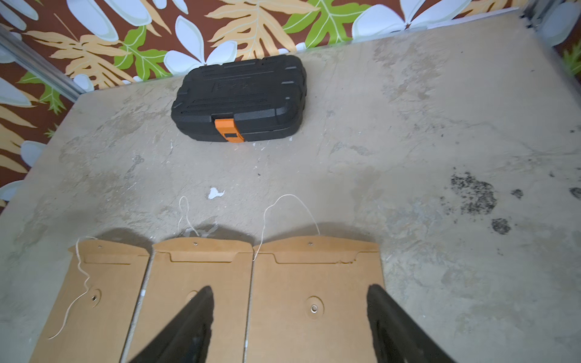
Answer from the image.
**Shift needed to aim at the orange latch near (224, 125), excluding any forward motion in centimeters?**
left: 11.5, up: 1.0

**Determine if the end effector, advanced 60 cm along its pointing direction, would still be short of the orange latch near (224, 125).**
no

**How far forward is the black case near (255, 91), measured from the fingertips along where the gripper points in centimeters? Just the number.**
31.7

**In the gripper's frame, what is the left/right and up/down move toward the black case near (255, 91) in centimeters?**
left: 6.2, up: 6.0

